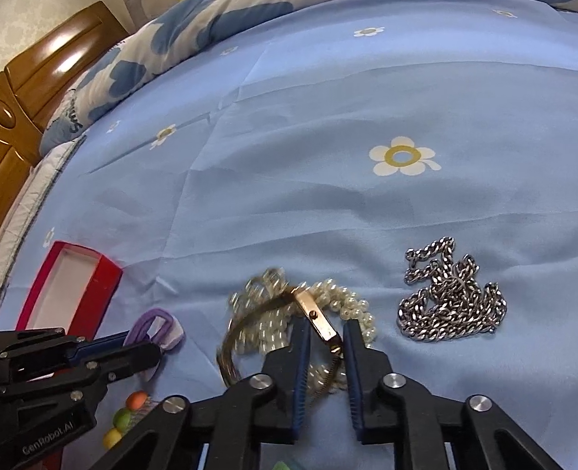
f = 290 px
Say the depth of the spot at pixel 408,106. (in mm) Looks like 210 mm.
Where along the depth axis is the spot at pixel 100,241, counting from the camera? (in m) It's 0.285 m away.
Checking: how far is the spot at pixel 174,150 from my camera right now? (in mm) I'd estimate 316 mm.
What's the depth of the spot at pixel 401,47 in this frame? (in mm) It's 282 mm away.
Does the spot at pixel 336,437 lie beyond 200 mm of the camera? Nope.
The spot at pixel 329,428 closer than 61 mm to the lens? Nope.
